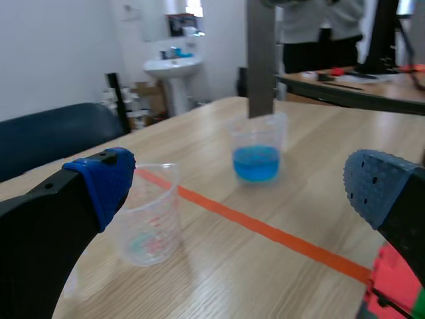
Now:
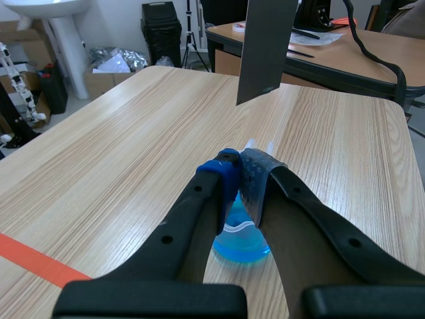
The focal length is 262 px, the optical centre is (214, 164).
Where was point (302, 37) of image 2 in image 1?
[361, 78]
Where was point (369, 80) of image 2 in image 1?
[408, 101]
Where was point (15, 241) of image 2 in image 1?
hidden
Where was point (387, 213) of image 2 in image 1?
hidden
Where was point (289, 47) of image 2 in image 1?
[345, 84]
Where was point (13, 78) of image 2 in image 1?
[137, 118]
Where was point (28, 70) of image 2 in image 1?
[148, 114]
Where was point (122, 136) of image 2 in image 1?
[201, 127]
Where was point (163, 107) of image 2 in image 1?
[232, 115]
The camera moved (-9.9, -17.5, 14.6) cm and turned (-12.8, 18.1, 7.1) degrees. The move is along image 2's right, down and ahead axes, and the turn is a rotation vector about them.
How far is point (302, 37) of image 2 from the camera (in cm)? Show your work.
Same point in image 1: (361, 78)
Lens distortion: small
Without the rotation = (361, 78) rotated by (12.8, -18.1, -7.1) degrees = (261, 8)
Disparity in x = 261 - 302 = -41 px
Pixels from centre = 261 - 214 = 47 px
Depth = (focal length * move right - pixels from centre * move ahead) / disparity = (262 * (-9.9) - 47 * 14.6) / (-41) = (-2593.8 - 686.2) / (-41) = -3280 / (-41) = 80.0 cm
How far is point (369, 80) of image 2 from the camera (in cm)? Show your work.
Same point in image 1: (408, 101)
Lens distortion: small
Without the rotation = (408, 101) rotated by (12.8, -18.1, -7.1) degrees = (300, 32)
Disparity in x = 300 - 369 = -69 px
Pixels from centre = 300 - 214 = 86 px
Depth = (focal length * move right - pixels from centre * move ahead) / disparity = (262 * (-9.9) - 86 * 14.6) / (-69) = (-2593.8 - 1255.6) / (-69) = -3849.4 / (-69) = 55.8 cm
